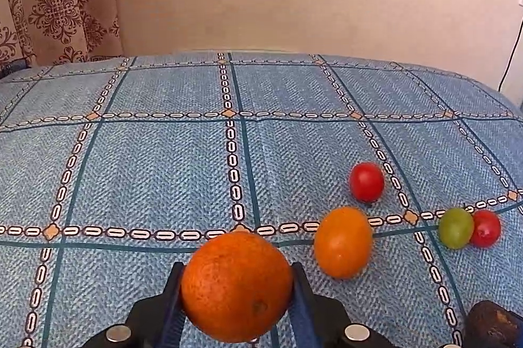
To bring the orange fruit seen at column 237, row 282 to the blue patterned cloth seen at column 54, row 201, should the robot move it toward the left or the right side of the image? left
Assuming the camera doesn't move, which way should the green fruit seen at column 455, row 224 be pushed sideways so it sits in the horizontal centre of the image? left
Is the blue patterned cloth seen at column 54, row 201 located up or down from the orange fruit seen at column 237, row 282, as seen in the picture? up
